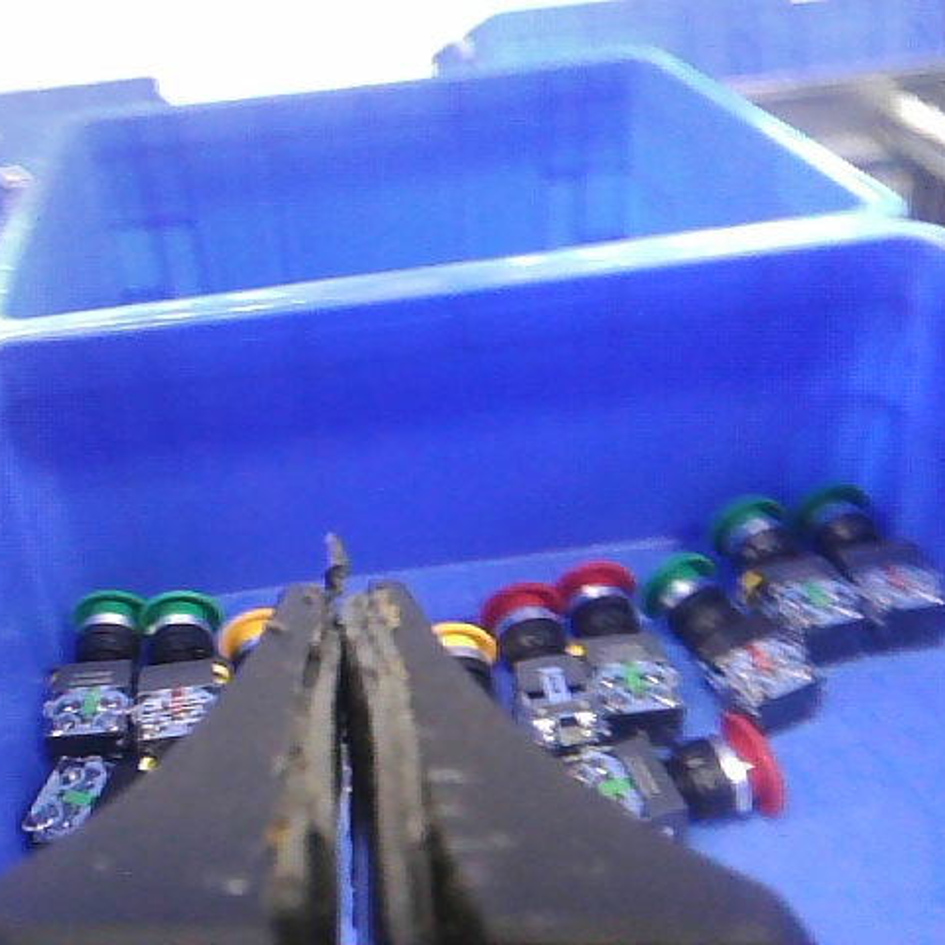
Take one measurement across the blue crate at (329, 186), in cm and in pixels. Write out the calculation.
Physical span ≈ 43.0 cm
Opposite edges: (5, 227), (788, 129)
Span in pixels = √((788 − 5)² + (227 − 129)²) = 789 px
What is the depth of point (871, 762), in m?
0.384
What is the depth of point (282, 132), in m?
0.687
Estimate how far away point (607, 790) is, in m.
0.356
